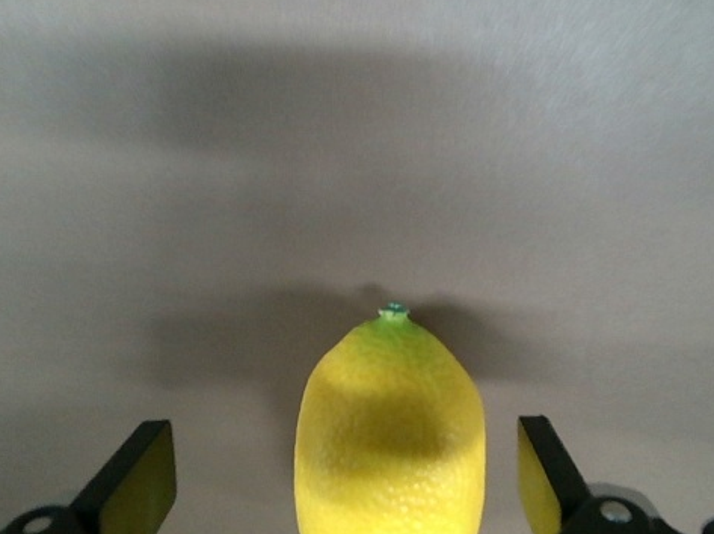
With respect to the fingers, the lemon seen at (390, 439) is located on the right.
